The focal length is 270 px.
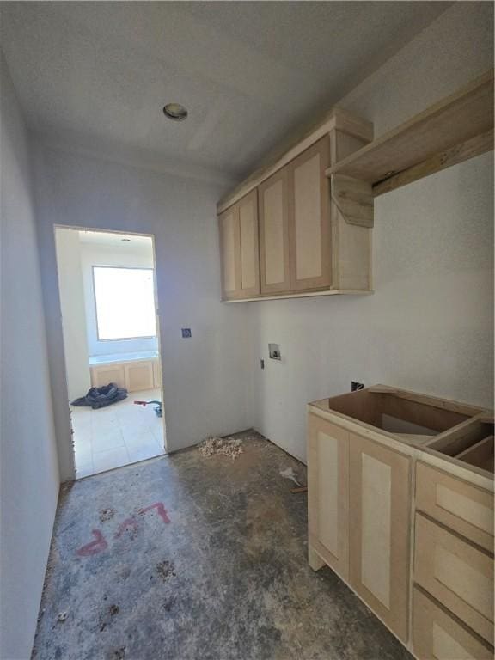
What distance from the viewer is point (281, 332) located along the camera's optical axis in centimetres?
258

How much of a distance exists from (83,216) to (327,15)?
6.74 feet

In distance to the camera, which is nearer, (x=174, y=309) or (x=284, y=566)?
(x=284, y=566)

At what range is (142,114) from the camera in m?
1.87

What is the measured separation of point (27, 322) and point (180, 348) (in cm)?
132

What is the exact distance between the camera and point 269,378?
282 centimetres

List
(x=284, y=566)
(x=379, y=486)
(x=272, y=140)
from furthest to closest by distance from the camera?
1. (x=272, y=140)
2. (x=284, y=566)
3. (x=379, y=486)

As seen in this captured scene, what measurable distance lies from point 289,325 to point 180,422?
57.7 inches

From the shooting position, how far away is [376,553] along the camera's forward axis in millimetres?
1124

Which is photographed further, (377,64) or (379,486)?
(377,64)

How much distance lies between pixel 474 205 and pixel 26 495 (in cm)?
244

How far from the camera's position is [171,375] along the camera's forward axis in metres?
2.70

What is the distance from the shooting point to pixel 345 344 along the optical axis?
1938 millimetres

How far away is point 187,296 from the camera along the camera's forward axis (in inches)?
108

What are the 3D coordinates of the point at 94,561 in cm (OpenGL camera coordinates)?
(-87, -133, -157)

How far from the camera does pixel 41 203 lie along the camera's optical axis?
2.12 meters

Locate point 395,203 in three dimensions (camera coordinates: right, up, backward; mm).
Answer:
(834, 713, -1543)

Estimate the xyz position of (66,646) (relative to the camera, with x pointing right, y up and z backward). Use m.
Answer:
(-0.77, -1.35, -1.17)

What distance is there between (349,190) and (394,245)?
1.32 ft

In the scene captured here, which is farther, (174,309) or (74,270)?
(74,270)

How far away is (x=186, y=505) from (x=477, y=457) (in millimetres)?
1806

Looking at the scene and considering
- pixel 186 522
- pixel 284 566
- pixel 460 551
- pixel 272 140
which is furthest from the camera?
pixel 272 140

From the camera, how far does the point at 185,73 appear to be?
60.8 inches
